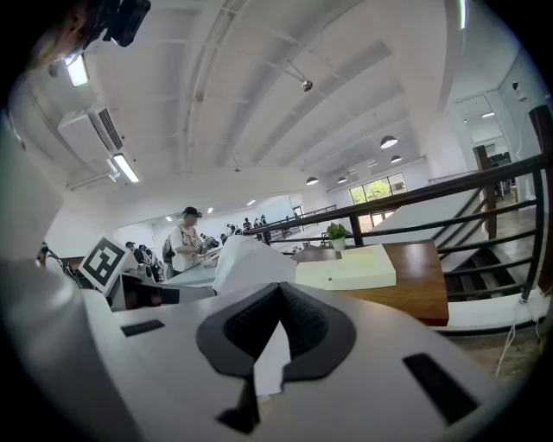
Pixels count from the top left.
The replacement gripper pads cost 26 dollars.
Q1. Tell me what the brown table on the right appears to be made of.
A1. It appears to be made of wood.

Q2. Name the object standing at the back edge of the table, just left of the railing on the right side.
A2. It is a small green plant in a white pot.

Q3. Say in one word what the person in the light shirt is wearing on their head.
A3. Cap

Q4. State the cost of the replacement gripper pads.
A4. The replacement gripper pads cost 26 dollars.

Q5. What's the z-distance of the paper located at x=245, y=264 from the camera (m)?
A5. 0.23

